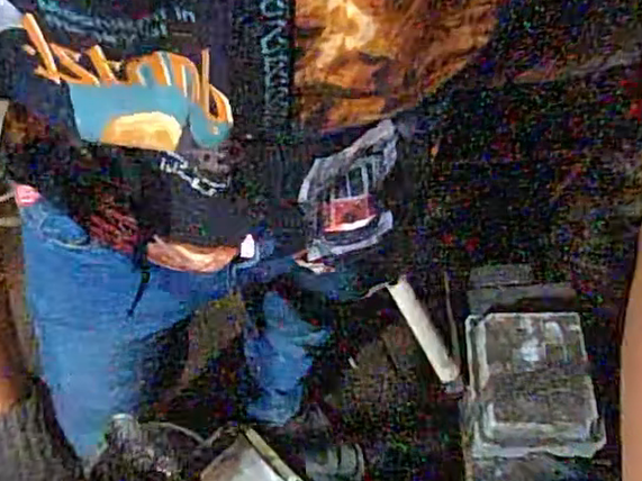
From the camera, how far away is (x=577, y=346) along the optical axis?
61.8cm

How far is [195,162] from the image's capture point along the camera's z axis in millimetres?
419

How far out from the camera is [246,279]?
631mm

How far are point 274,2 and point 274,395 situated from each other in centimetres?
42.8

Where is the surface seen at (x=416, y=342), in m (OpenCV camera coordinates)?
(0.087, 0.093, 0.647)

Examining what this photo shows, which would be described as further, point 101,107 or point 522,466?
point 522,466

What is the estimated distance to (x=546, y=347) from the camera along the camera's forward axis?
629 mm

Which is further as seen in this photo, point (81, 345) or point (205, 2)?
point (81, 345)

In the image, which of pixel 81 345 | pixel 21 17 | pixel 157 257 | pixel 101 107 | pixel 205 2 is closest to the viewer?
pixel 205 2

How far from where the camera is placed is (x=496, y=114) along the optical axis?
0.521 m

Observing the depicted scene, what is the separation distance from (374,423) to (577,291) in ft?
0.703

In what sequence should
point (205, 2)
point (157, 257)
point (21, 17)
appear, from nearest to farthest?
point (205, 2) → point (21, 17) → point (157, 257)

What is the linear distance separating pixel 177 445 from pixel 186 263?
6.51 inches

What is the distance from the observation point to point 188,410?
0.609m

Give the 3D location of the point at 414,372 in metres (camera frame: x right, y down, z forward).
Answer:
(0.085, 0.120, 0.647)

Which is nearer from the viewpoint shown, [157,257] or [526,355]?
[157,257]

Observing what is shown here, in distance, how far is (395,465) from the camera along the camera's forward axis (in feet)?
2.061

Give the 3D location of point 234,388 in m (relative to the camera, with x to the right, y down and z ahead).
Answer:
(-0.075, 0.128, 0.619)

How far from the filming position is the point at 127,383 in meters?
0.601

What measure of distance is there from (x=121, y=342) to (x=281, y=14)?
1.336ft

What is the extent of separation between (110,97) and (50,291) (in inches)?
11.12

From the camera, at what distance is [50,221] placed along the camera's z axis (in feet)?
1.742

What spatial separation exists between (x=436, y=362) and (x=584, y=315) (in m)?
0.136
